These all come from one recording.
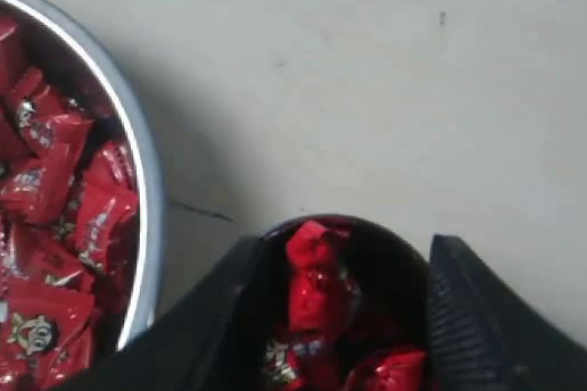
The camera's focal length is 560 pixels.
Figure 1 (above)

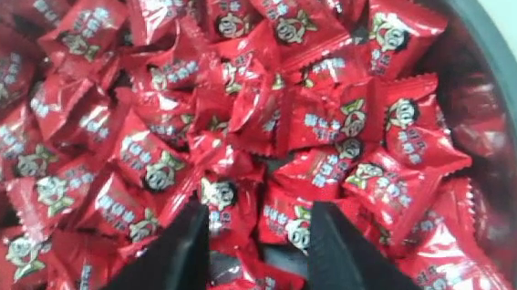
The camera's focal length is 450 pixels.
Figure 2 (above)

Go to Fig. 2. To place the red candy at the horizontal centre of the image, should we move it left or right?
left
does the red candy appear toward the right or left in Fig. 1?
left
